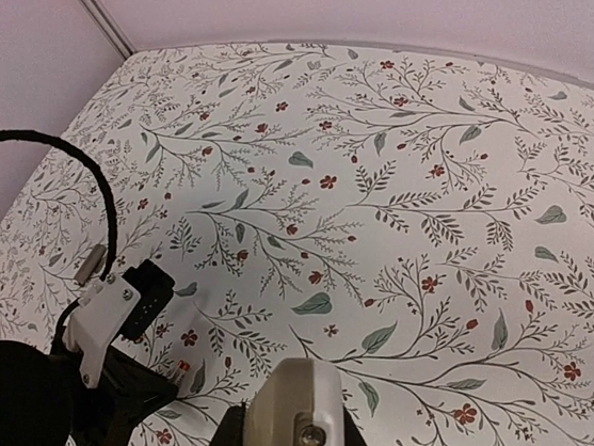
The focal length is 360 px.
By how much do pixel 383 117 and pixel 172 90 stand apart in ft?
1.196

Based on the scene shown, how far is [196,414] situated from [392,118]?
350mm

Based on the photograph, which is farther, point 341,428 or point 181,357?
point 181,357

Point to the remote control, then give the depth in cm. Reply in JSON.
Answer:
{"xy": [90, 265], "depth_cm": 40.0}

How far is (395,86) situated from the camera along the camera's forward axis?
400mm

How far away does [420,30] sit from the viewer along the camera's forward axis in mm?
422

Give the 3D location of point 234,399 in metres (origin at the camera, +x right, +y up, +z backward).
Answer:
(-0.051, -0.146, -0.274)

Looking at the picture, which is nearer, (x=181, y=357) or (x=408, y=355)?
(x=408, y=355)

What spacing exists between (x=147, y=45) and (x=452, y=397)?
84.9 cm

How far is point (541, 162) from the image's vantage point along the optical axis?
0.295 metres

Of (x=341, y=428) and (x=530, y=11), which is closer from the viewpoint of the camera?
(x=341, y=428)

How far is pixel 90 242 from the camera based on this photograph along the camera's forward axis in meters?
0.429

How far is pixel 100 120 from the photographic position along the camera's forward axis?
0.598m

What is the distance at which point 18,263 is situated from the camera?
0.470 meters

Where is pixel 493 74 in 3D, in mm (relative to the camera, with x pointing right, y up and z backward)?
(235, 178, -369)

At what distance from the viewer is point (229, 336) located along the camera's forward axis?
12.00 inches

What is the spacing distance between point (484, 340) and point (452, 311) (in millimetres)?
35

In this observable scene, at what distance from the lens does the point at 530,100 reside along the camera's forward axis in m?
0.334
